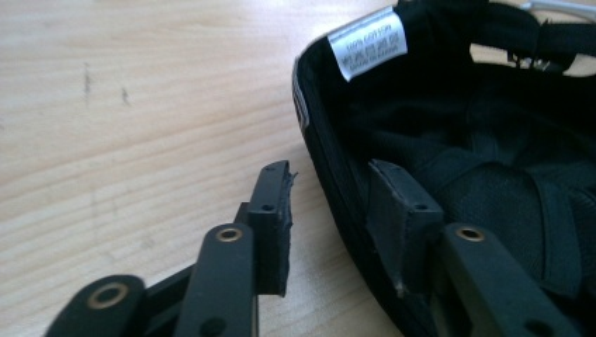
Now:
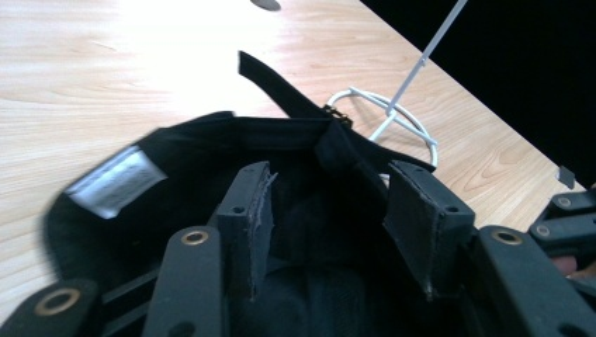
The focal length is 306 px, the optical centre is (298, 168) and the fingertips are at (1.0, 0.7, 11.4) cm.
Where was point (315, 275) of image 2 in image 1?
[541, 175]
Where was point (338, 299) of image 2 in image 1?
[578, 205]
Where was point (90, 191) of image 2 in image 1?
[343, 44]
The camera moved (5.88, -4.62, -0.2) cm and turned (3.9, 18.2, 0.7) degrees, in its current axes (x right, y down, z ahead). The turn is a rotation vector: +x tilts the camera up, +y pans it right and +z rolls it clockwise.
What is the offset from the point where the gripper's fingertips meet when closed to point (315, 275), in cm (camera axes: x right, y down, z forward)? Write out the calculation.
Same point in image 1: (541, 175)
Lens distortion: small
Corrected for the turn = (541, 175) rotated by (-3.9, -18.2, -0.7) degrees = (412, 191)
Shift in x = 412 - 315 = 97 px
Pixels from centre = 412 - 298 = 114 px
Depth = (focal length * move right - pixels from centre * move ahead) / shift = (306 * 5.88 - 114 * (-0.2)) / 97 = (1799.28 - (-22.8)) / 97 = 1822.08 / 97 = 18.8 cm
Right of the camera = (x - centre x) * depth / focal length = (315 - 298) * 18.8 / 306 = 1.0 cm
Down from the camera = (y - centre y) * depth / focal length = (275 - 168) * 18.8 / 306 = 6.6 cm
Offset = (right, down, depth) - fingertips = (1.0, 6.6, 18.8) - (1.0, 0.7, 11.4) = (0.0, 5.9, 7.4) cm
Between the fingers? no
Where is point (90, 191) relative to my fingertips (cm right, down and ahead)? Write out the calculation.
Same point in image 1: (343, 44)
Lens distortion: small
Corrected for the turn = (343, 44) rotated by (-3.9, -18.2, -0.7) degrees = (244, 67)
Shift in x = 244 - 90 = 154 px
Pixels from centre = 244 - 298 = -54 px
Depth = (focal length * move right - pixels from centre * move ahead) / shift = (306 * 5.88 - (-54) * (-0.2)) / 154 = (1799.28 - 10.8) / 154 = 1788.48 / 154 = 11.6 cm
Right of the camera = (x - centre x) * depth / focal length = (90 - 298) * 11.6 / 306 = -7.9 cm
Down from the camera = (y - centre y) * depth / focal length = (191 - 168) * 11.6 / 306 = 0.9 cm
Offset = (right, down, depth) - fingertips = (-7.9, 0.9, 11.6) - (1.0, 0.7, 11.4) = (-8.9, 0.2, 0.2) cm
Between the fingers? no
